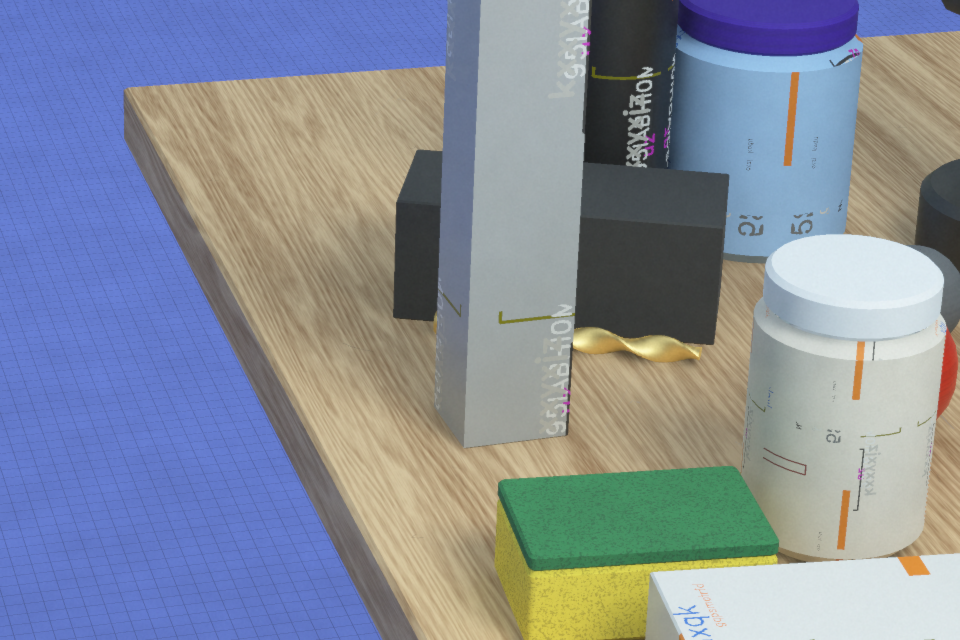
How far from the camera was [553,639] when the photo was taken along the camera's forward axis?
0.971 metres

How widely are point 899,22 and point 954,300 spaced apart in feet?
8.537

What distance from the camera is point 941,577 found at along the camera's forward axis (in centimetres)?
94.9

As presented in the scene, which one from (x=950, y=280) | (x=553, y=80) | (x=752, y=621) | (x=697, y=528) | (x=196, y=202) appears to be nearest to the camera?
(x=752, y=621)

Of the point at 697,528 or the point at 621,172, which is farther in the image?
the point at 621,172

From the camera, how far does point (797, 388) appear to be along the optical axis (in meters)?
1.002

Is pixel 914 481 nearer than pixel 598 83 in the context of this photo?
Yes

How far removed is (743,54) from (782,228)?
0.262 ft

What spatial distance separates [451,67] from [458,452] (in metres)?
0.146

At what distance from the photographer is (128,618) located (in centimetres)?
231.6

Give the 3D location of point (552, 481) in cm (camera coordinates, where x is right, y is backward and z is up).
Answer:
(2.5, -100.5, -5.6)

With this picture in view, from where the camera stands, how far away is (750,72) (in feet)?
4.037

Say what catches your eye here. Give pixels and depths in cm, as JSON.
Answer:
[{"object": "sponge", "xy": [614, 543], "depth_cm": 96.7}]

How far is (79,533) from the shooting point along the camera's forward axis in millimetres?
2438

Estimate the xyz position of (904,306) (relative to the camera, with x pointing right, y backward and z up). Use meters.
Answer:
(0.144, -0.988, 0.005)

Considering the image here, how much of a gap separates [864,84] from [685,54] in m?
0.263

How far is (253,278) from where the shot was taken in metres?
1.238

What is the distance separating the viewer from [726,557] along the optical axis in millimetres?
971
